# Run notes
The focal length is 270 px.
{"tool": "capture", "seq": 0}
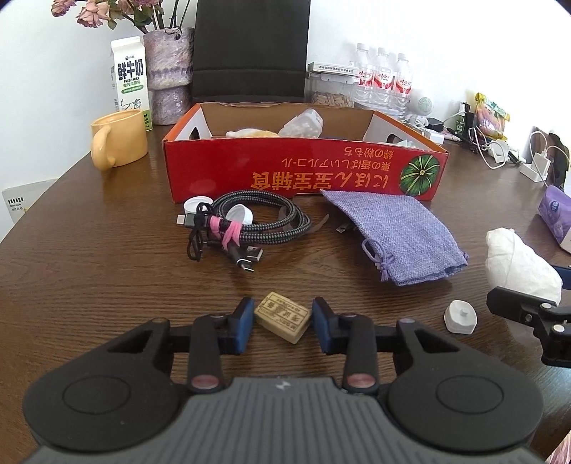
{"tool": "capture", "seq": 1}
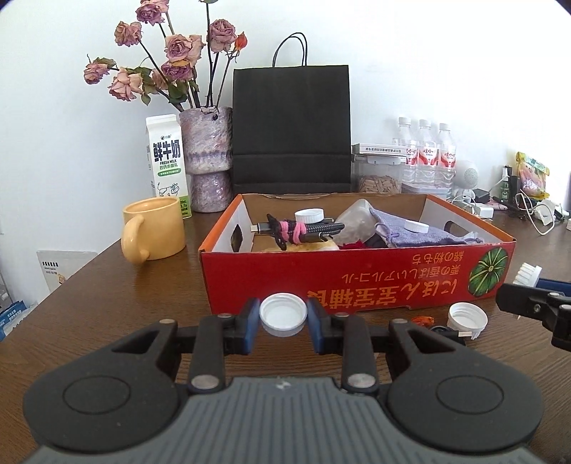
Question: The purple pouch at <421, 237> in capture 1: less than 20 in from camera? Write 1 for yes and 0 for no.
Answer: 1

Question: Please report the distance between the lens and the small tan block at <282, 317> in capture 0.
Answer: 6.1 in.

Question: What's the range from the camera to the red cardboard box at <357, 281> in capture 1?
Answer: Around 8.6 in.

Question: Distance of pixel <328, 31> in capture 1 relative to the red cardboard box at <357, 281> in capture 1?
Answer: About 25.7 in, straight-line.

